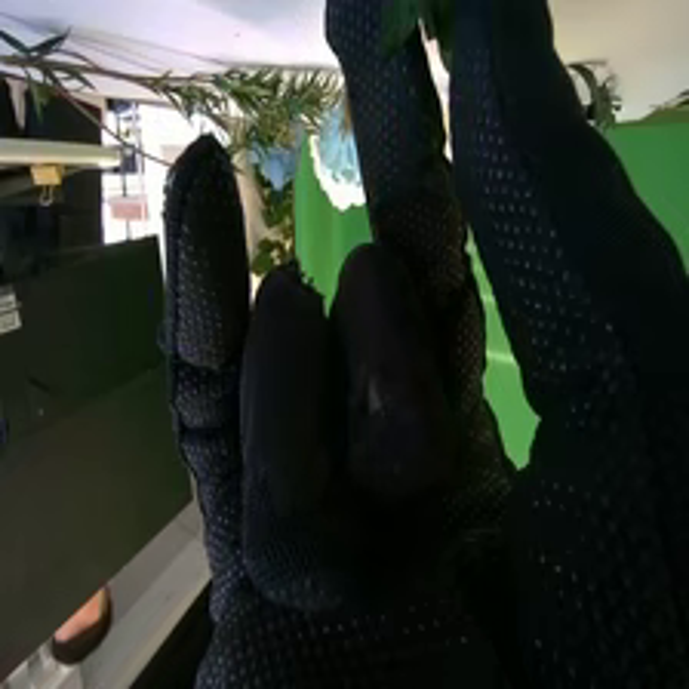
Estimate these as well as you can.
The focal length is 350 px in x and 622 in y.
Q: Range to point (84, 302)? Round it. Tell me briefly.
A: Roughly 0.64 m.
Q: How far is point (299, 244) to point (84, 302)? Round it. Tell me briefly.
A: Roughly 0.57 m in a straight line.
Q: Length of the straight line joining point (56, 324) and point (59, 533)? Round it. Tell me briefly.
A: I'd say 0.21 m.
